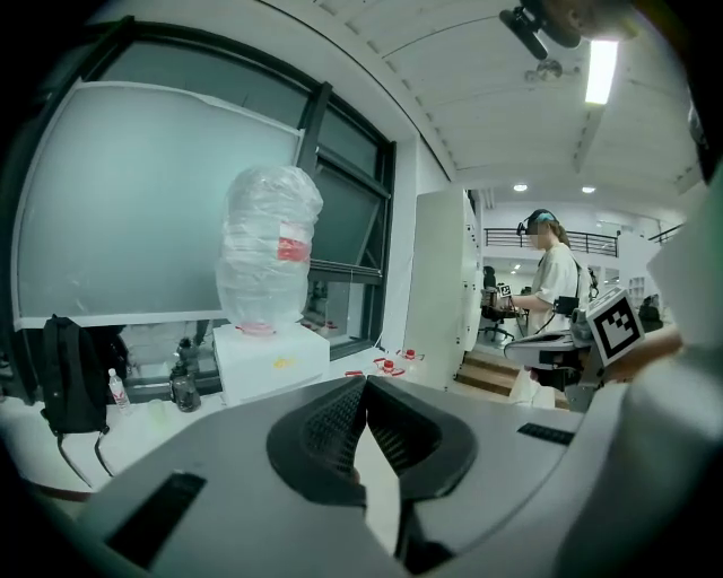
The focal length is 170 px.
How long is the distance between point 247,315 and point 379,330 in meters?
1.393

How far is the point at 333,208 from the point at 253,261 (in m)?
1.086

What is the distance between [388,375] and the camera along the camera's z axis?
3.351 ft

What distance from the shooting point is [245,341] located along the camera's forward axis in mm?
381

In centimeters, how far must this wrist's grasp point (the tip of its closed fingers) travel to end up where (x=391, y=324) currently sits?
150.1

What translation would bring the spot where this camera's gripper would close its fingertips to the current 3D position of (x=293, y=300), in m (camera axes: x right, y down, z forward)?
(-0.191, -0.025, 0.320)

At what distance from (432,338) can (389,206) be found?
129.5 centimetres

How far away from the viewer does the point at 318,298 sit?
146.4cm

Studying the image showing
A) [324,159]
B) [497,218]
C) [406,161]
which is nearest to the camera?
[324,159]

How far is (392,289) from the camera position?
1.567 m

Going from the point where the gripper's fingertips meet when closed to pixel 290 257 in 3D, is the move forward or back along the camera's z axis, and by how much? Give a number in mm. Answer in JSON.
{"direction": "forward", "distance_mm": 301}

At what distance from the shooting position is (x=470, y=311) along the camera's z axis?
1611mm

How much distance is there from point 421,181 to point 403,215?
442mm

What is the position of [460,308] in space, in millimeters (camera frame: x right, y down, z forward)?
(765, 147, 1236)

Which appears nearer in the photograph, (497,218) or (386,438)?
(386,438)

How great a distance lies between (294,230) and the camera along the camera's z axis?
408 mm

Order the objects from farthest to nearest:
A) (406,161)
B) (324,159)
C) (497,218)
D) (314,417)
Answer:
(497,218) → (406,161) → (324,159) → (314,417)

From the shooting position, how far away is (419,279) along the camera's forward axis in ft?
4.606

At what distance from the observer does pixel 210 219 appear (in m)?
0.662

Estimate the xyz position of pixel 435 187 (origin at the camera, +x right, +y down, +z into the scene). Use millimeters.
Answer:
(869, -1228, 1784)

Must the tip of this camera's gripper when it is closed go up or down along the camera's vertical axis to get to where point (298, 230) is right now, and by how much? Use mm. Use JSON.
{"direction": "up", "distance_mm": 209}

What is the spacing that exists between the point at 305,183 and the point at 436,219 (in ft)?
4.003

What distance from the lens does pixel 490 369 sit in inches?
66.08

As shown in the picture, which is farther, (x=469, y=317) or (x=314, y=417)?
(x=469, y=317)

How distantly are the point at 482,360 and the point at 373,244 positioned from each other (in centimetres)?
189.7

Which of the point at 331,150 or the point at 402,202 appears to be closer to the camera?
the point at 331,150

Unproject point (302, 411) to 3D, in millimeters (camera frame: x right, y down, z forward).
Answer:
(-27, 54, 64)
